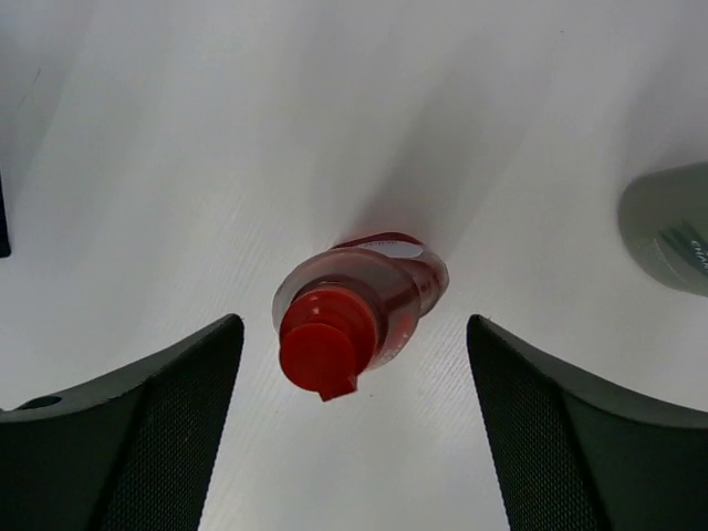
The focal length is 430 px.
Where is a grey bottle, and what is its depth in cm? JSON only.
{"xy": [665, 204], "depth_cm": 24.7}
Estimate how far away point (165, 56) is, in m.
0.323
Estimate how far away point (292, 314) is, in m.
0.121
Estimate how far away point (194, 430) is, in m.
0.107
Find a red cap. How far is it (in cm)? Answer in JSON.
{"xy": [328, 329], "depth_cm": 11.4}
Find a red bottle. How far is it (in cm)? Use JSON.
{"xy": [350, 304], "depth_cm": 12.1}
